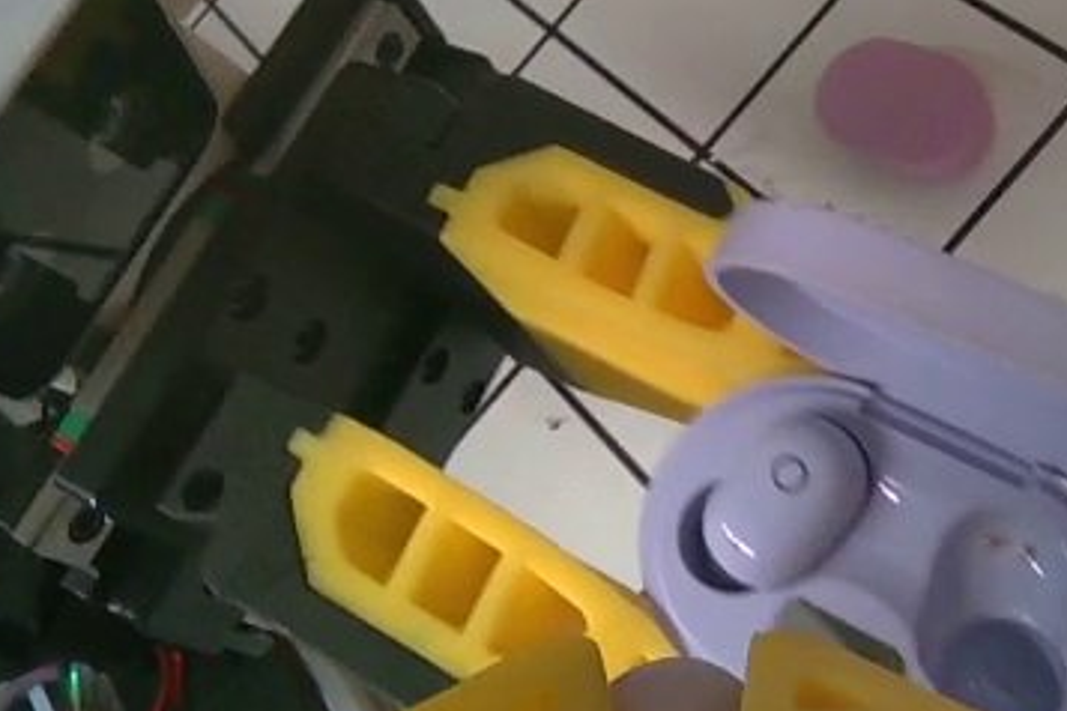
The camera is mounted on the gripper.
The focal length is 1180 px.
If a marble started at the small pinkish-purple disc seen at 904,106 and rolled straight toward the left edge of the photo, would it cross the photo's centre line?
yes
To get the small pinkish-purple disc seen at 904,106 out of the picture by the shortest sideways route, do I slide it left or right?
right
